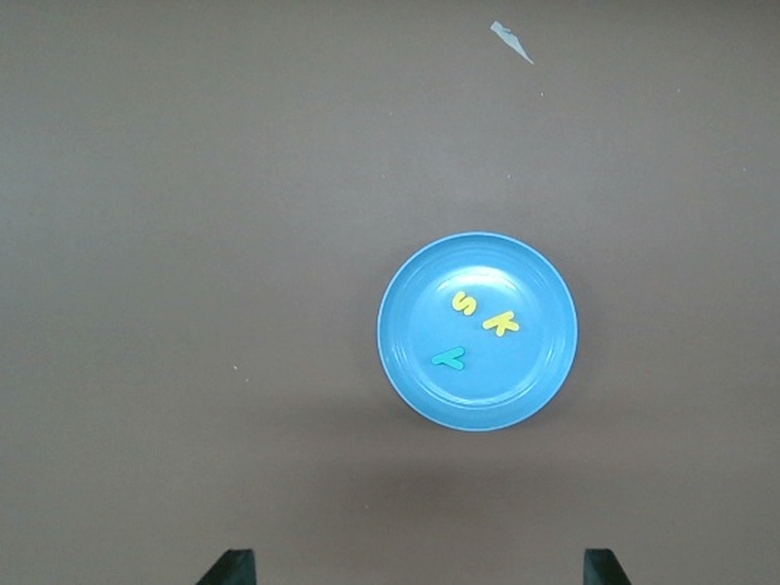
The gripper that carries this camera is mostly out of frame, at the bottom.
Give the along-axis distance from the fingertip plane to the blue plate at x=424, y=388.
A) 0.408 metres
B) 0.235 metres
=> A
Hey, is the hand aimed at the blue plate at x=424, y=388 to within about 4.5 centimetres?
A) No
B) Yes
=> B
